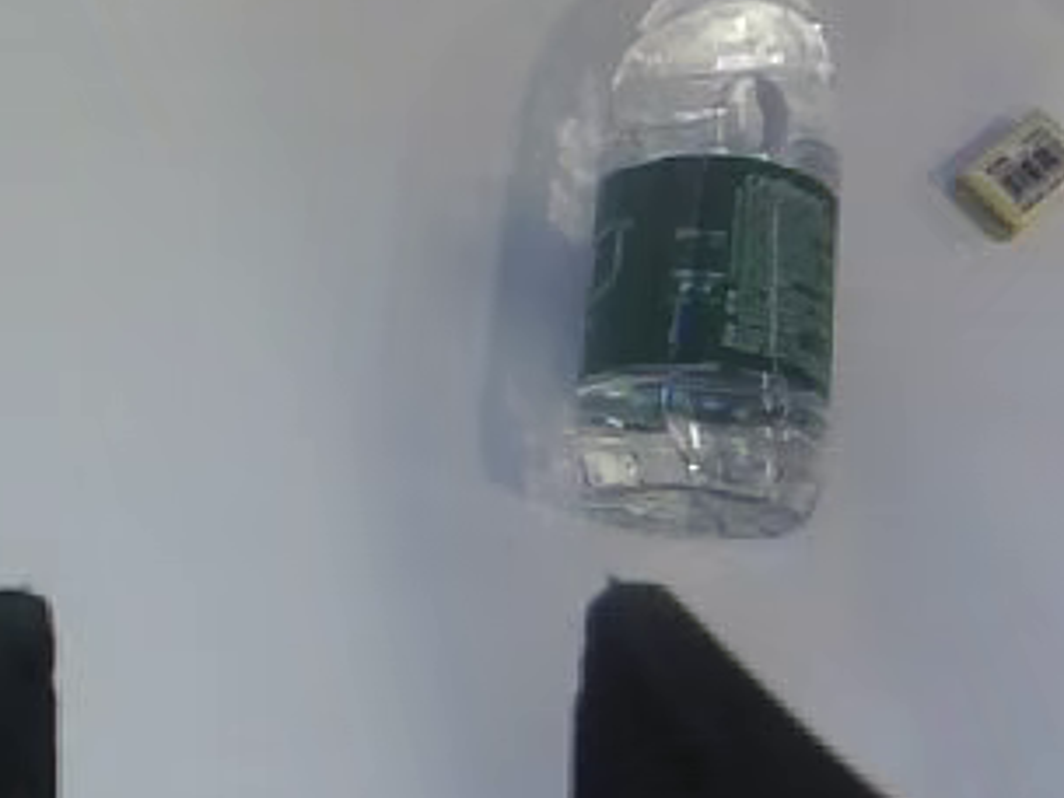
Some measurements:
> Is the breadth of the green label smaller than 1.1 inches? True or false?
false
> How far is the green label @ column 715, row 246 located from the yellow eraser @ column 1034, row 159? (Unit: inches) Round it. Tell me briefly.
About 5 inches, straight-line.
> Who is nearer to the camera, the yellow eraser or the bottle @ column 698, row 418? Tell me briefly.
Going with the bottle.
